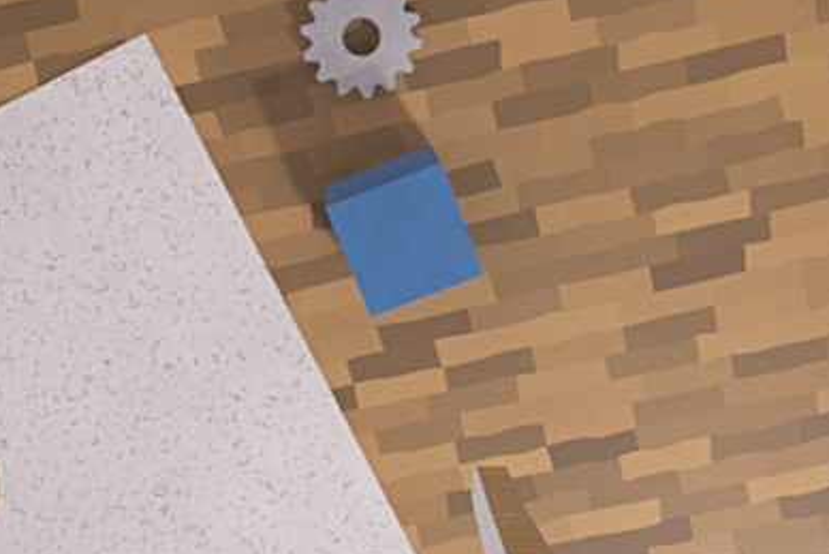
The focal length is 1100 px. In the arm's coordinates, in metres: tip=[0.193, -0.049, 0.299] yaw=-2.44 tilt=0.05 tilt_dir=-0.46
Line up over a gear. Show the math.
Gear: pixel (381, 56)
Where the gripper would land: (303, 166)
Offset right in the picture ≈ 0.027 m
Offset up in the picture ≈ 0.040 m
Picture right, in the arm's axes = (cos(yaw), sin(yaw)) = (cos(-2.44), sin(-2.44)) = (-0.764, -0.645)
Picture up, in the arm's axes = (-sin(yaw), cos(yaw)) = (0.645, -0.764)
Move = offset right × picture right + offset up × picture up = 0.027 × (-0.764, -0.645) + 0.040 × (0.645, -0.764) = (0.005, -0.048) m
New position = tip + move = (0.193, -0.049) + (0.005, -0.048) = (0.198, -0.097) m
Distance to move = √(0.005² + (-0.048)²) = 0.048 m
Lined up to begin with (within 0.02 m)? 0.048 ≥ 0.02, so no
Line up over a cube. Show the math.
Cube: pixel (402, 232)
Where the gripper would land: (303, 166)
Offset right in the picture ≈ 0.034 m
Offset up in the picture ≈ -0.014 m
Picture right, in the arm's axes = (cos(yaw), sin(yaw)) = (cos(-2.44), sin(-2.44)) = (-0.764, -0.645)
Picture up, in the arm's axes = (-sin(yaw), cos(yaw)) = (0.645, -0.764)
Move = offset right × picture right + offset up × picture up = 0.034 × (-0.764, -0.645) + (-0.014) × (0.645, -0.764) = (-0.035, -0.011) m
New position = tip + move = (0.193, -0.049) + (-0.035, -0.011) = (0.158, -0.060) m
Distance to move = √((-0.035)² + (-0.011)²) = 0.037 m
Lined up to begin with (within 0.02 m)? 0.037 ≥ 0.02, so no
